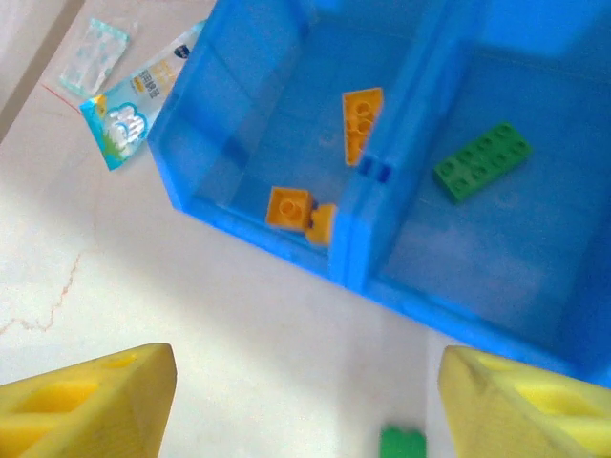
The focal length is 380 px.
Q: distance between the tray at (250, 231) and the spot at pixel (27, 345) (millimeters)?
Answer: around 290 millimeters
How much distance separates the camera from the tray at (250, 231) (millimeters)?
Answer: around 278 millimeters
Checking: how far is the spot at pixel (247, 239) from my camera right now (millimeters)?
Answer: around 281 millimeters
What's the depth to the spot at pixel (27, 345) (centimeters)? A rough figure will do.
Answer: around 38 centimeters
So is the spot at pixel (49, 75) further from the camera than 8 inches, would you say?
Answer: yes
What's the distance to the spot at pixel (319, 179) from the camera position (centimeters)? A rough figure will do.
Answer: around 33 centimeters
